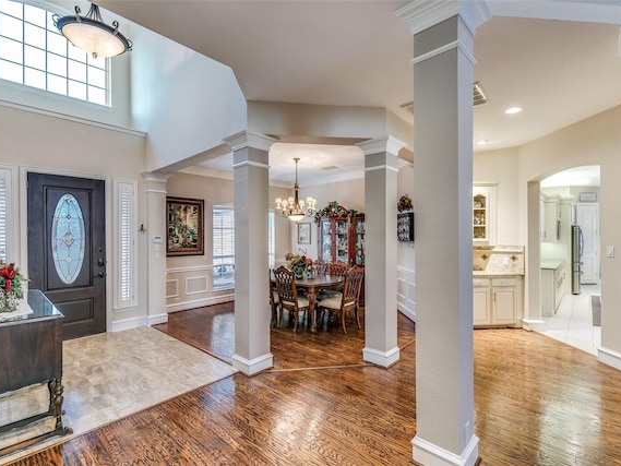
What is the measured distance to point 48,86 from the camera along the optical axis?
450cm

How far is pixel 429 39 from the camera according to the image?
174 cm

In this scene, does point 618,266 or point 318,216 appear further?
point 318,216

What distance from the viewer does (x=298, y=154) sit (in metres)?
5.20

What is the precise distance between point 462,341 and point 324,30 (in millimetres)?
2058

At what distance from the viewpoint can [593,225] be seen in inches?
313

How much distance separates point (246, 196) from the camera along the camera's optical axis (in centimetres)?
321

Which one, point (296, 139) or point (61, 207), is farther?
point (61, 207)

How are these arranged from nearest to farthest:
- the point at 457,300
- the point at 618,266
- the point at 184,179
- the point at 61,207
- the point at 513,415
the point at 457,300 → the point at 513,415 → the point at 618,266 → the point at 61,207 → the point at 184,179

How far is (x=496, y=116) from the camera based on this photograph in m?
3.47

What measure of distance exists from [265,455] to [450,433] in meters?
1.16

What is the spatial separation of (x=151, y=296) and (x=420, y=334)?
461cm

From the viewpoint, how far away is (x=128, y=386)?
9.90ft

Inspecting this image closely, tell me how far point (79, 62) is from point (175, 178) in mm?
2107

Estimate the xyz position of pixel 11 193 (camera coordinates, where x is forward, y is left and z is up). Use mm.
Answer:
(3927, 3621, 478)

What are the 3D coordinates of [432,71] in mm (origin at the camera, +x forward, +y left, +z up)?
(1721, -671, 886)

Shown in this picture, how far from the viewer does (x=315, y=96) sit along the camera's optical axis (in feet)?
9.97

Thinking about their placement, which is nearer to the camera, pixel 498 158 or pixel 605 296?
pixel 605 296

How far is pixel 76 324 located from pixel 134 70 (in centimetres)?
393

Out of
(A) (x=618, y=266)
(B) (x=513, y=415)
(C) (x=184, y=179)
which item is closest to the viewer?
(B) (x=513, y=415)

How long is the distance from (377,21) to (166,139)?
3.61m

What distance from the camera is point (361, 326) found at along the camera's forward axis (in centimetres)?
480

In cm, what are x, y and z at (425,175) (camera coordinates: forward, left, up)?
(174, -64, 32)
